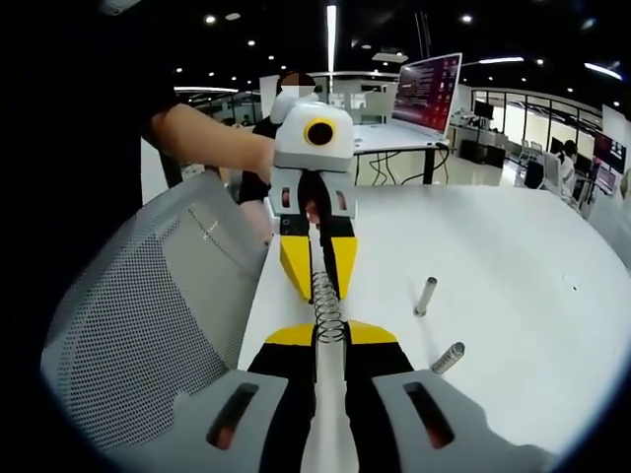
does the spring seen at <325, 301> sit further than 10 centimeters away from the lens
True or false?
True.

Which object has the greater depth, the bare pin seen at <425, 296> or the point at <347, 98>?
The point at <347, 98>.

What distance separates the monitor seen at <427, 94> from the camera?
About 43.1 centimeters.

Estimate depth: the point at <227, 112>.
About 470.1 centimeters.

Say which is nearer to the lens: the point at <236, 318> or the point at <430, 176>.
The point at <236, 318>.

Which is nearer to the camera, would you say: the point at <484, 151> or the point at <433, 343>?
The point at <433, 343>.

